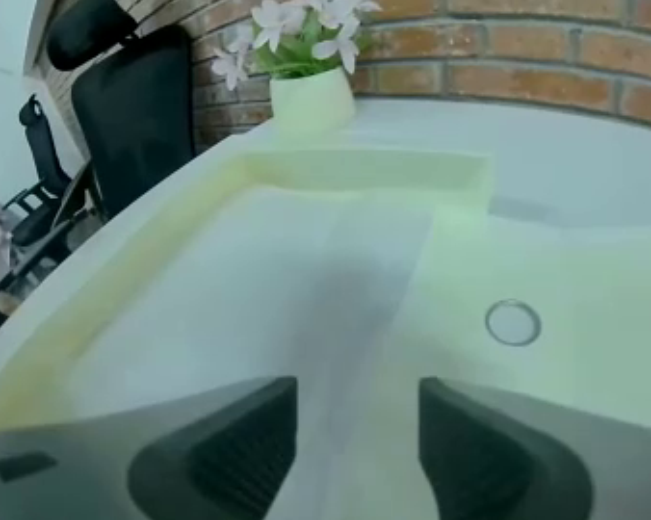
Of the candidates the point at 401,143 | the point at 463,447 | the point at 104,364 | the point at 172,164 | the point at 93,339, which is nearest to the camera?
the point at 463,447

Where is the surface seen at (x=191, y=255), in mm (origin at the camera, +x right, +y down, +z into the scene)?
(-118, -3, 247)

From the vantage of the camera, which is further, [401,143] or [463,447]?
[401,143]

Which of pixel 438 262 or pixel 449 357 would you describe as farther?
pixel 438 262

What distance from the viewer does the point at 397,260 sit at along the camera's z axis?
0.188 metres

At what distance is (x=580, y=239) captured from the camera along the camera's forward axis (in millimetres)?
160

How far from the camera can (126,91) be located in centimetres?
66.8

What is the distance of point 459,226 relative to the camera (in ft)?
0.639

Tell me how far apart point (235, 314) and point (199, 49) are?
0.729m

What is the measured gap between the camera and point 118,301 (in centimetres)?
22.1

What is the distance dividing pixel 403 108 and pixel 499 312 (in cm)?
35.8

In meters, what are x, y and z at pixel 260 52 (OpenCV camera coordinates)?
(-0.092, -0.272, 0.331)

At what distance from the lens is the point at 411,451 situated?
0.365ft

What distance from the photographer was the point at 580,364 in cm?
11.0

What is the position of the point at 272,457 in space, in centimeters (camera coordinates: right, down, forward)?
(-2.0, 7.0, 9.3)

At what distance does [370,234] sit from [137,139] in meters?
0.828

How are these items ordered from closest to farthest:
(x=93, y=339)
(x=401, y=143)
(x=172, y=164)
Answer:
1. (x=93, y=339)
2. (x=401, y=143)
3. (x=172, y=164)

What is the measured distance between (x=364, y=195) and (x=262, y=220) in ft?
0.307

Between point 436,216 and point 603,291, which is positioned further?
point 436,216

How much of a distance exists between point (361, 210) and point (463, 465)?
191mm

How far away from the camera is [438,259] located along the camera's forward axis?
0.591ft

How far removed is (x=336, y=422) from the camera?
0.425 ft

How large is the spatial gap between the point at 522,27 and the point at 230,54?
422mm
